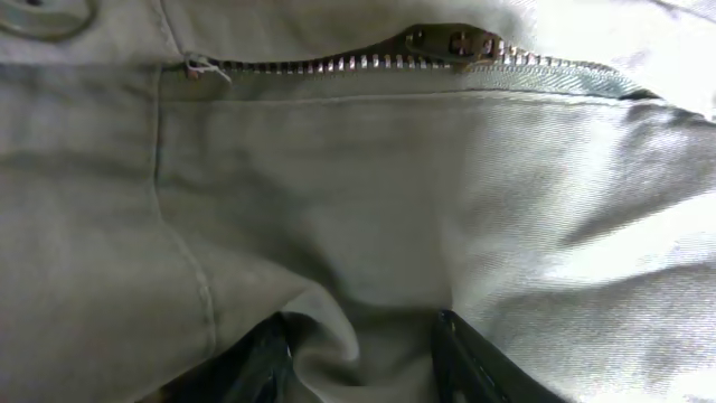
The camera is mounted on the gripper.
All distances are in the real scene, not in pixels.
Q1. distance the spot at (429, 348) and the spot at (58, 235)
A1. 10.1 cm

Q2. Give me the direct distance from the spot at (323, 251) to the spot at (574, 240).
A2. 7.1 cm

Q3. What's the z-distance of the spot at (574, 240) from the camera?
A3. 10.3 cm

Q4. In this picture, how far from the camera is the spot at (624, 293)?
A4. 10.8 cm

